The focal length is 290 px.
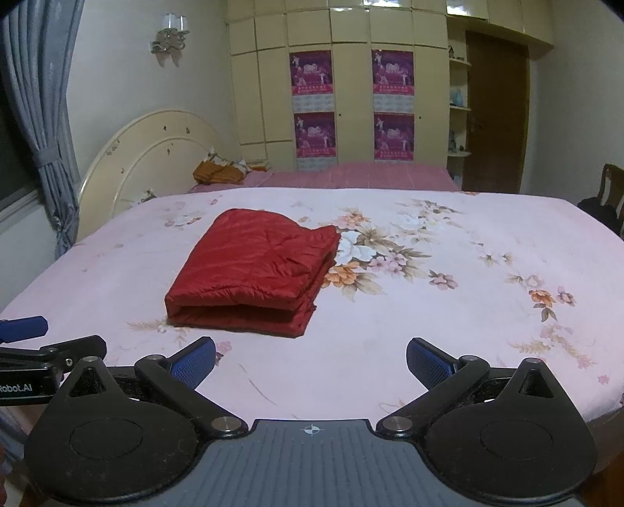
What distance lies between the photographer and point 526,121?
99.05 inches

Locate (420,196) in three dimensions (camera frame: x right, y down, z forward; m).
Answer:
(0.335, -0.227, 0.850)

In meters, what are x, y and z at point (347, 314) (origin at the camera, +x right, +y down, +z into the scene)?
(0.054, 0.068, 0.449)

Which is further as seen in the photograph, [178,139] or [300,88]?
[300,88]

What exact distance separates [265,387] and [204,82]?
8.195 ft

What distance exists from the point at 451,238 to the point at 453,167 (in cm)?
297.5

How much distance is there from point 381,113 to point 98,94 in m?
2.367

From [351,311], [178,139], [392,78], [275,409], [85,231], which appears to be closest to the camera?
[275,409]

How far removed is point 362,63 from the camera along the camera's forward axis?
221.1 cm

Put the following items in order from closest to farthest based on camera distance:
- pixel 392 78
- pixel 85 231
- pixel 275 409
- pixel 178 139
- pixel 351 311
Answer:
pixel 275 409
pixel 351 311
pixel 85 231
pixel 178 139
pixel 392 78

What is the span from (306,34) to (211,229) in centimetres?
258.5

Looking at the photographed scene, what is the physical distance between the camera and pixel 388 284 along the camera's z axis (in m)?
0.504

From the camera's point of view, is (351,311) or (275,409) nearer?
(275,409)

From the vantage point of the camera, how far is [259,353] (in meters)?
0.390

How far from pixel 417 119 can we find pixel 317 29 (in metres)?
1.304

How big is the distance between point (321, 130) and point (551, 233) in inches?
97.72

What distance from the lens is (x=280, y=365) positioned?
369mm

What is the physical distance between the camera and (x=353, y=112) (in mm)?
2509

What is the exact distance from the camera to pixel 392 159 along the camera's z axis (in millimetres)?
2707

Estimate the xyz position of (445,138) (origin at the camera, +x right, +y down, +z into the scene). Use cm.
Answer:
(132.5, -130.3, 249.1)

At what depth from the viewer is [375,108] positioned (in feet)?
8.034

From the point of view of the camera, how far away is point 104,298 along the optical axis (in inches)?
19.31

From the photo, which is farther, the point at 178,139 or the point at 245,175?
the point at 245,175
